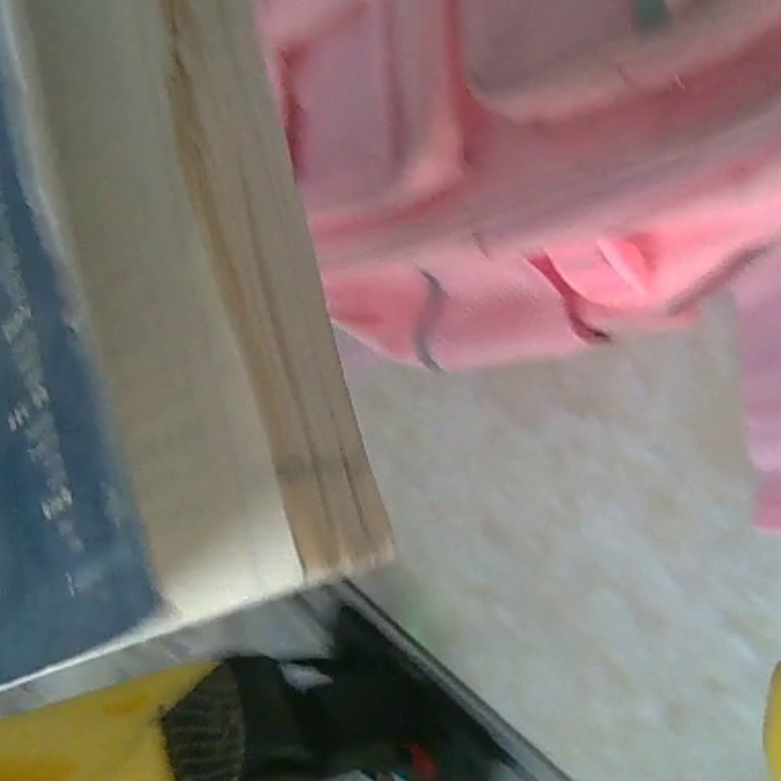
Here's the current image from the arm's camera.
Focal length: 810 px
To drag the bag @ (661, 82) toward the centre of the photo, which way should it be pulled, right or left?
left
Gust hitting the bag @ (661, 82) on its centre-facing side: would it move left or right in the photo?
right
